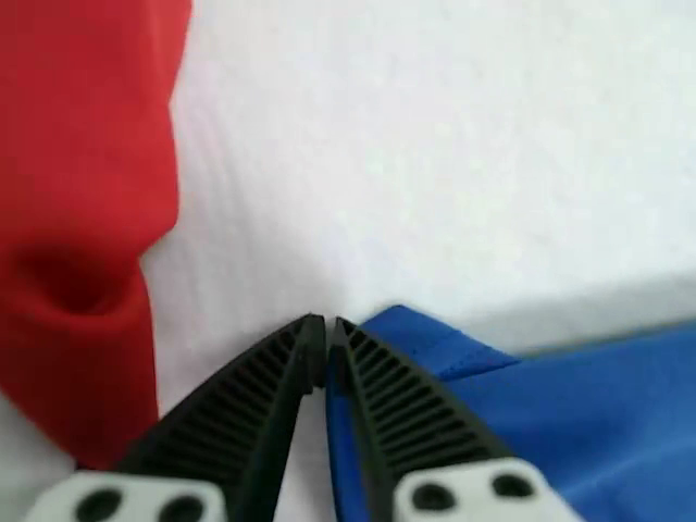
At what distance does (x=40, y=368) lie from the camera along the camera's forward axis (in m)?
0.088

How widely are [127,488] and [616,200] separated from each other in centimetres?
10.9

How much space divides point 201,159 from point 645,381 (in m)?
0.114

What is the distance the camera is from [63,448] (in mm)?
100

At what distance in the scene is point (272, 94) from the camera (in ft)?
0.343

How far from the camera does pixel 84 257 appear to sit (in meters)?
0.089

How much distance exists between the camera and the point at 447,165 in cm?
10.8

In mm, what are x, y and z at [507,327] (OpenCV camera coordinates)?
(39, 16, 119)

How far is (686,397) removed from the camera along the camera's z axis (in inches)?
4.52

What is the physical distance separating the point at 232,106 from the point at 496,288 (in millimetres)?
73

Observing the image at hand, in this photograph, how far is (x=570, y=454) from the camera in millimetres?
116

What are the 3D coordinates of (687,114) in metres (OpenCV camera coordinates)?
(0.071, -0.030, 0.103)

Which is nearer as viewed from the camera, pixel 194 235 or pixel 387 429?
pixel 387 429

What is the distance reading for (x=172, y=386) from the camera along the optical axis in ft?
0.418

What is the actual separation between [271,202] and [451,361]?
0.056 meters

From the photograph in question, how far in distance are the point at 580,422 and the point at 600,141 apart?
64 mm

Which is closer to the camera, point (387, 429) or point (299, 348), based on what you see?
point (387, 429)

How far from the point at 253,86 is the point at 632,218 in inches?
3.45

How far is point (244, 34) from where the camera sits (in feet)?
0.333

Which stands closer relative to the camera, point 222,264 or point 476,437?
point 476,437

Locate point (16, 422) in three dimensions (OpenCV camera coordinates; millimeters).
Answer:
(-62, 30, 91)
